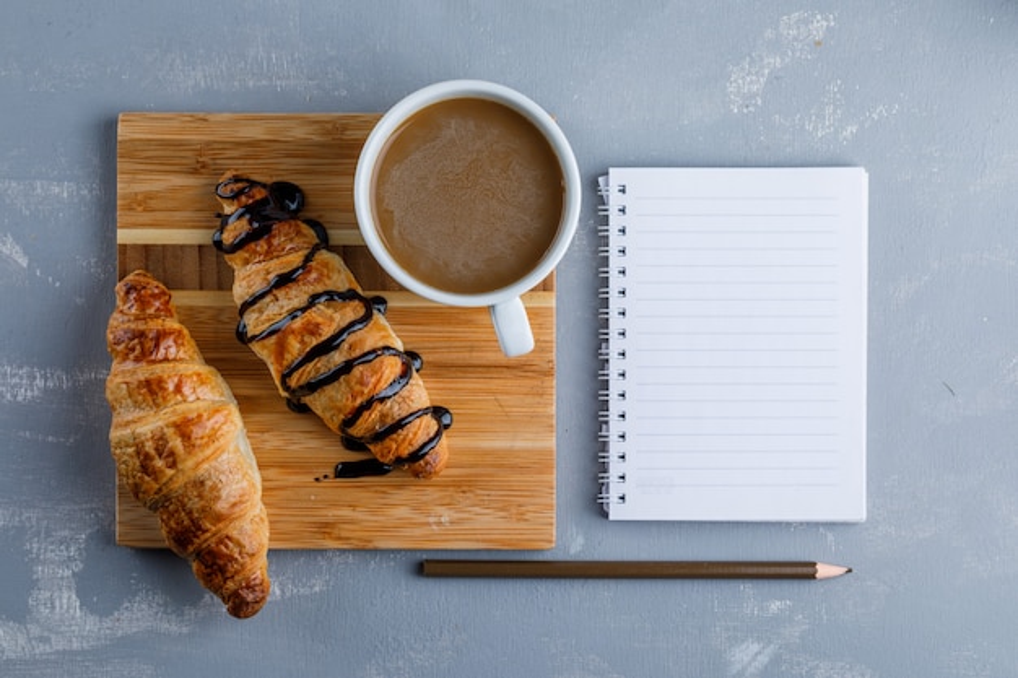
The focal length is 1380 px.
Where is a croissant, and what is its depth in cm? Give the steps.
Position in the image: (184, 447)
Endpoints: (122, 282), (249, 613)
Apparent size = sqrt((249 - 122)^2 + (613 - 282)^2) = 355 px
Real size: about 13.8 cm
Distance from the camera = focal length * real size / apparent size = 1380 * 13.8 / 355 = 53.6 cm
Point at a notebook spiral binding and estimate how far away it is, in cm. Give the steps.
Position in the image: (613, 347)
Endpoints: (607, 506), (613, 187)
Apparent size = sqrt((613 - 607)^2 + (506 - 187)^2) = 319 px
Real size: about 13.3 cm
Distance from the camera = focal length * real size / apparent size = 1380 * 13.3 / 319 = 57.5 cm
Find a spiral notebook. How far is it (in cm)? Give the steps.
Position in the image: (734, 343)
Endpoints: (730, 519), (737, 171)
Apparent size = sqrt((737 - 730)^2 + (519 - 171)^2) = 348 px
Real size: about 14.6 cm
Distance from the camera = focal length * real size / apparent size = 1380 * 14.6 / 348 = 57.9 cm
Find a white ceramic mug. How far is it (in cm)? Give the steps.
Position in the image: (552, 256)
Endpoints: (425, 90), (532, 347)
Apparent size = sqrt((532 - 425)^2 + (347 - 90)^2) = 278 px
Real size: about 10.5 cm
Distance from the camera = focal length * real size / apparent size = 1380 * 10.5 / 278 = 52.1 cm
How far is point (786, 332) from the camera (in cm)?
57.8
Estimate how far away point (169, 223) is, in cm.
56.2
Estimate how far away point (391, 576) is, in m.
0.583
